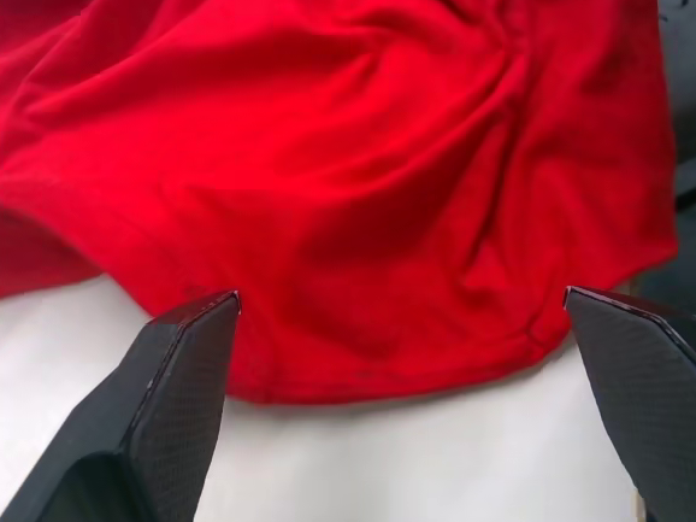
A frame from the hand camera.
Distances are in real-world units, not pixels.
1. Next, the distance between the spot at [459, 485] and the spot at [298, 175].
0.112 m
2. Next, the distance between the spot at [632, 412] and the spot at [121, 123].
0.215 m
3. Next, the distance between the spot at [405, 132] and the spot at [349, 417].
0.099 m
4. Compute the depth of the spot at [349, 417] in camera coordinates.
0.150 m
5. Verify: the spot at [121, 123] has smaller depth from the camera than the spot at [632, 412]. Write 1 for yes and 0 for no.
0
